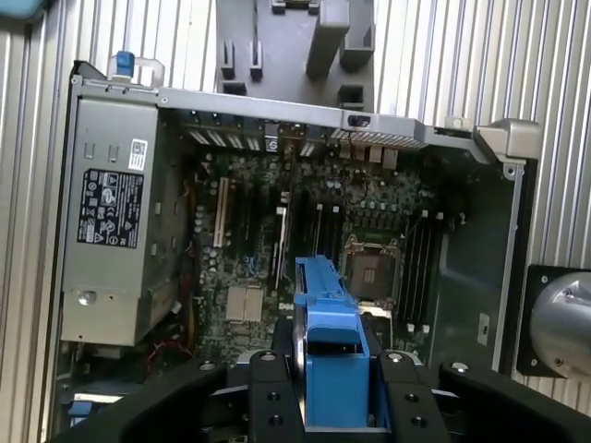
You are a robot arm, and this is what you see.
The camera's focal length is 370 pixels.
Operator: i need the depth for the motherboard seen at [369, 212]
Robot: 469mm
Operator: i need the depth for point [388, 312]
Robot: 471mm
Operator: i need the depth for point [355, 375]
Robot: 121mm
